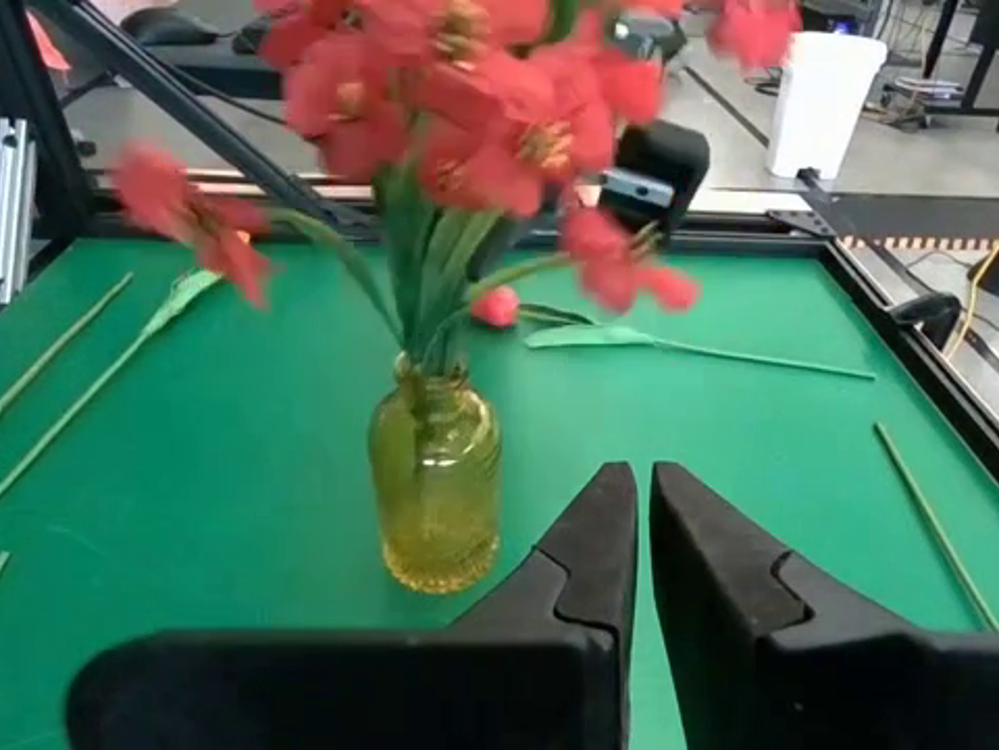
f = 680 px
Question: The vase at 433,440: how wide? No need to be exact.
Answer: That'd be about 6 centimetres.

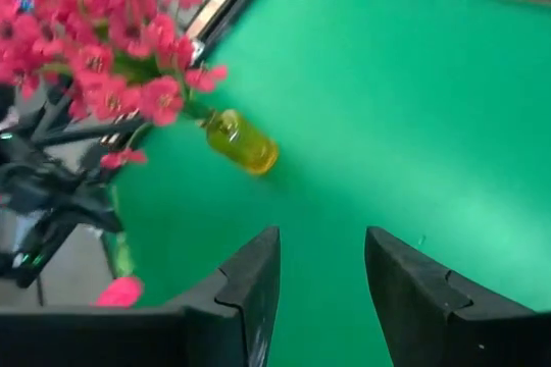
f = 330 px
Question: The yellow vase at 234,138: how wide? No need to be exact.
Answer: That'd be about 6 centimetres.

